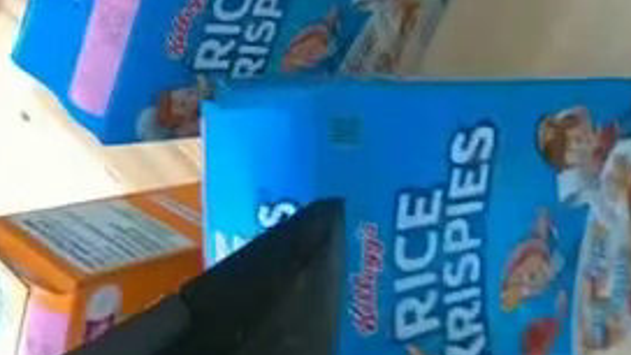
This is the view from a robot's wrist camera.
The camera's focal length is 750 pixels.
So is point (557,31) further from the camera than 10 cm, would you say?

Yes

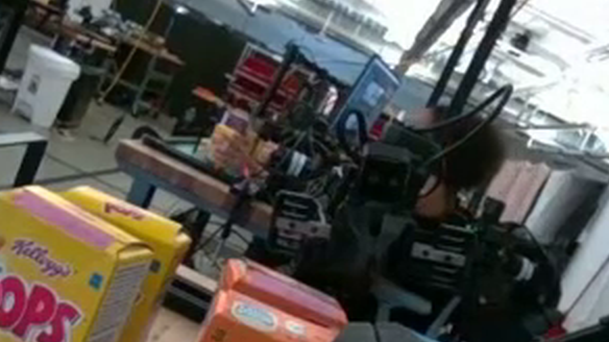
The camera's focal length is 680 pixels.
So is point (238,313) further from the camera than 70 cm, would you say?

No

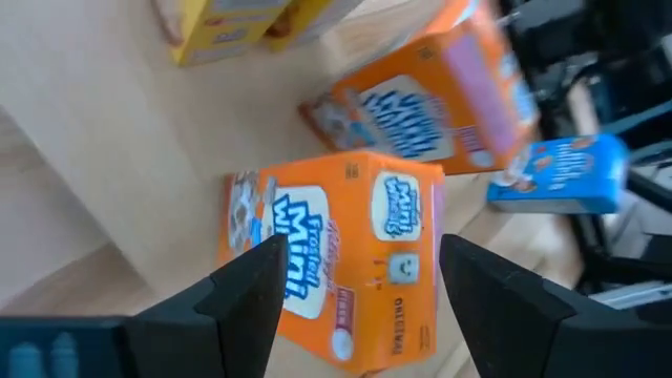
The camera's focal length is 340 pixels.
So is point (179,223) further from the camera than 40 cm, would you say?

No

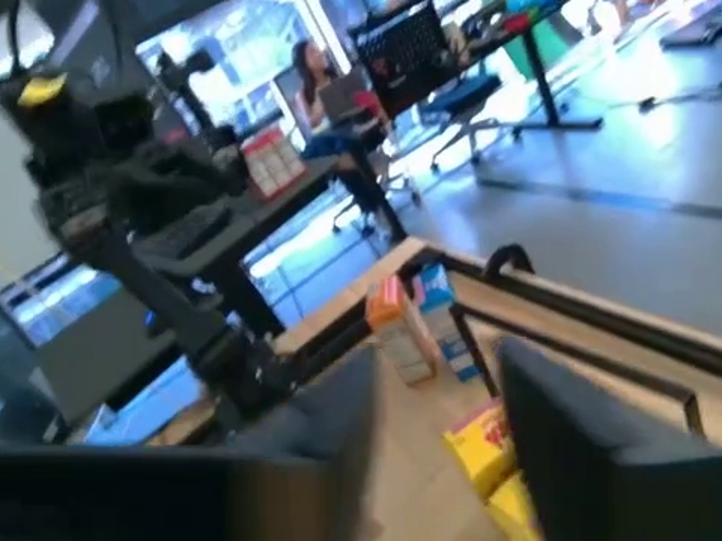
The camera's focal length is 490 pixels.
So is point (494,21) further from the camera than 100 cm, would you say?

Yes

